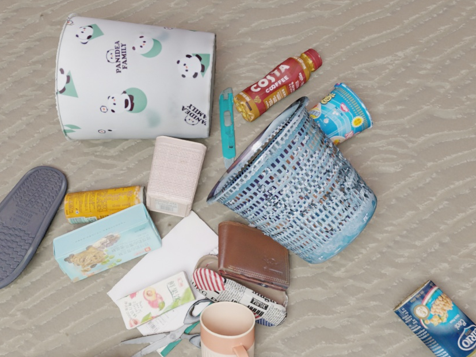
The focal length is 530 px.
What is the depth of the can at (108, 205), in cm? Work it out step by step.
Opposite edges: (64, 209), (144, 201)
Actual size ~ 14.5 cm
Size in pixels = sqrt((144 - 64)**2 + (209 - 201)**2) = 80 px
Distance = focal length * actual size / size in pixels = 530 * 14.5 / 80 = 96.1 cm
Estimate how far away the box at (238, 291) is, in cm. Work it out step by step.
Opposite edges: (195, 266), (282, 322)
Actual size ~ 16.4 cm
Size in pixels = sqrt((282 - 195)**2 + (322 - 266)**2) = 103 px
Distance = focal length * actual size / size in pixels = 530 * 16.4 / 103 = 84.4 cm
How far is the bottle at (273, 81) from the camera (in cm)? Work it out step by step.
Opposite edges: (239, 111), (319, 54)
Actual size ~ 18.2 cm
Size in pixels = sqrt((319 - 239)**2 + (111 - 54)**2) = 98 px
Distance = focal length * actual size / size in pixels = 530 * 18.2 / 98 = 98.4 cm
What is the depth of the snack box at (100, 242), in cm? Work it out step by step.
Opposite edges: (57, 263), (154, 223)
Actual size ~ 18.1 cm
Size in pixels = sqrt((154 - 57)**2 + (263 - 223)**2) = 105 px
Distance = focal length * actual size / size in pixels = 530 * 18.1 / 105 = 91.4 cm
